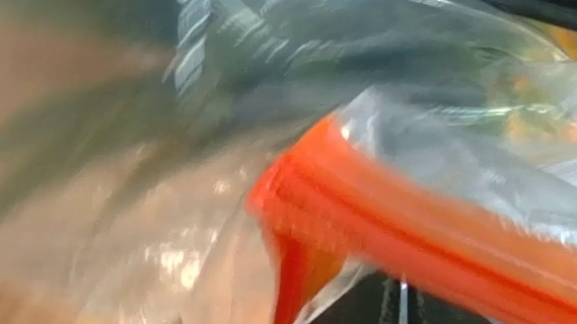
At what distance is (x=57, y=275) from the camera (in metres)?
0.160

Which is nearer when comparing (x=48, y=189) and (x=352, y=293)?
(x=352, y=293)

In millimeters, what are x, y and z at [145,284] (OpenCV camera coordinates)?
(-35, 31, 176)

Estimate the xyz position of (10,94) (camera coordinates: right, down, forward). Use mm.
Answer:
(-57, -14, 150)

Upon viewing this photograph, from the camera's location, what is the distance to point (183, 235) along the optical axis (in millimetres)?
181

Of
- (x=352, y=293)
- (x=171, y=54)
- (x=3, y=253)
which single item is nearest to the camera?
(x=352, y=293)

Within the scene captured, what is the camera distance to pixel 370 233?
0.115 meters

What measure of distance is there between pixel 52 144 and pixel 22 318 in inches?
1.51

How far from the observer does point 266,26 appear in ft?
0.615

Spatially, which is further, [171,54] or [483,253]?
[171,54]

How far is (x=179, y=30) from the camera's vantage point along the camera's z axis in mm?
178

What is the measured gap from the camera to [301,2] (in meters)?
0.189

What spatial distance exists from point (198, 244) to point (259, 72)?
0.050m

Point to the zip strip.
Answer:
(512, 253)

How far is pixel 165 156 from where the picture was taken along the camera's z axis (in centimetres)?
17.8

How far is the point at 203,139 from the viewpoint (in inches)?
7.24

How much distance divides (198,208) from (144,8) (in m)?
0.053
